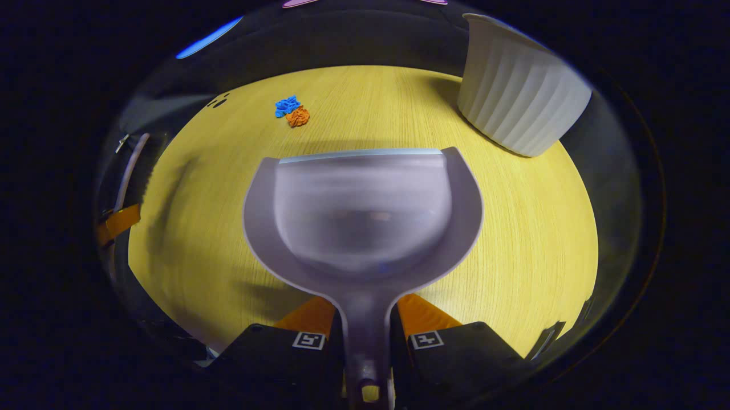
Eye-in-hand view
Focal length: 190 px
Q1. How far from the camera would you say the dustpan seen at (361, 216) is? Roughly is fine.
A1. ~16 centimetres

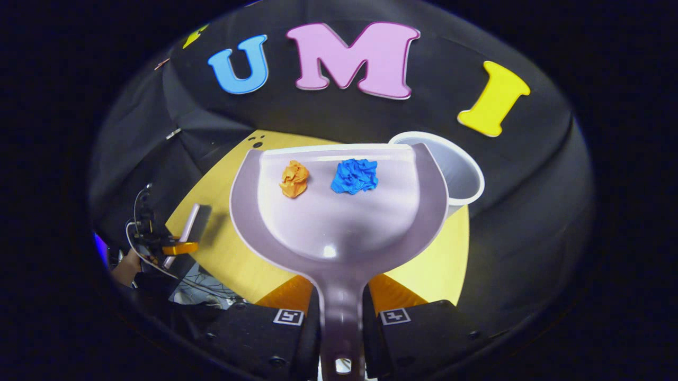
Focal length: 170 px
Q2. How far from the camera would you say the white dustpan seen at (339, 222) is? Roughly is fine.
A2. ~16 centimetres

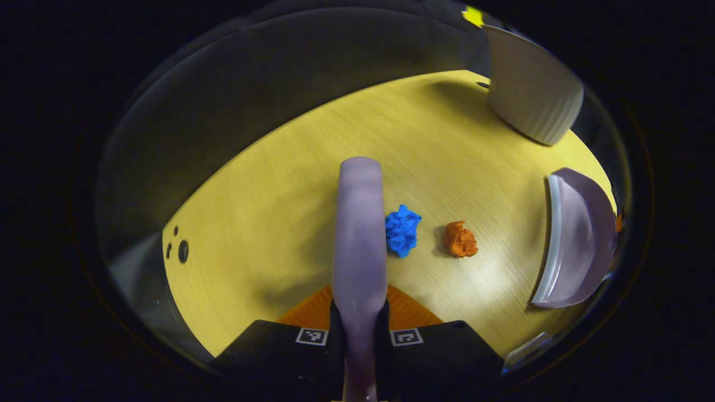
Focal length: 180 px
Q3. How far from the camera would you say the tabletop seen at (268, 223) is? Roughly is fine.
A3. ~21 centimetres

